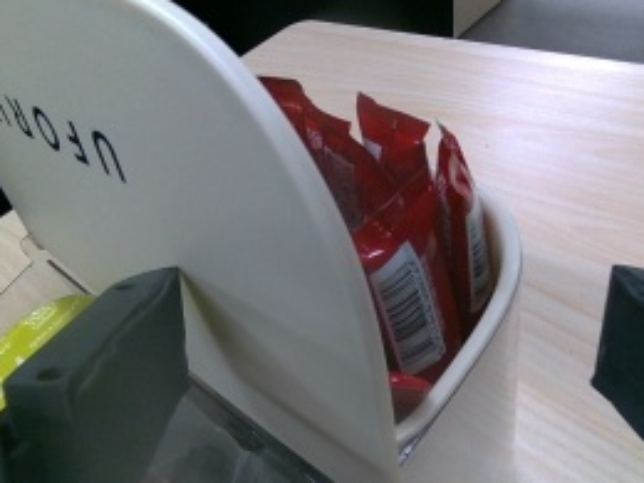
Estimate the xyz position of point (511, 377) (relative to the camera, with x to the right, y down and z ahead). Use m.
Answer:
(0.049, 0.035, 0.136)

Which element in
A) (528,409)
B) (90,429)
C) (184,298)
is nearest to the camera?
(90,429)

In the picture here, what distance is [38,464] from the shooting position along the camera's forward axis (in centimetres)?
6.6

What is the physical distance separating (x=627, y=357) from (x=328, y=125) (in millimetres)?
91

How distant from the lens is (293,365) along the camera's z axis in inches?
3.60

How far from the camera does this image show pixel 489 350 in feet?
0.354

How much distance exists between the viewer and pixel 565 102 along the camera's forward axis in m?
0.385

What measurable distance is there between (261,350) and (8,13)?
75 mm

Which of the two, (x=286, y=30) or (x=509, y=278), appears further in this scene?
(x=286, y=30)

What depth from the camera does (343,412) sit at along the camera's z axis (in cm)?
8.7

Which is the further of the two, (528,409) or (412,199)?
(528,409)

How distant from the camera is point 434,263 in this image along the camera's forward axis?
0.115 m

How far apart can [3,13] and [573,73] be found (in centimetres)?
40.7

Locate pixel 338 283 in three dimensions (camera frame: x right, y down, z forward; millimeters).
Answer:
(2, 5, 69)

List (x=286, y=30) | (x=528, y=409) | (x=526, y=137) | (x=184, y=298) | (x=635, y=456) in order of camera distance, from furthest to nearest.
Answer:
(x=286, y=30), (x=526, y=137), (x=528, y=409), (x=635, y=456), (x=184, y=298)

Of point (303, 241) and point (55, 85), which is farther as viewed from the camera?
point (55, 85)

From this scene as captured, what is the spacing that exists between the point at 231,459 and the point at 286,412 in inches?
1.65

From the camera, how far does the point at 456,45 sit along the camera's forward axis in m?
0.492

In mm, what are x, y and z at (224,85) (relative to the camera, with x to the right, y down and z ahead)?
(-11, -18, 65)

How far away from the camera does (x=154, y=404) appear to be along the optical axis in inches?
3.30

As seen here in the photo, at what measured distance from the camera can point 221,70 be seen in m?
0.064

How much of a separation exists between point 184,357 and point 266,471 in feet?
0.184

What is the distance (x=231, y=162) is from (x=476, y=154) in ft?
1.059
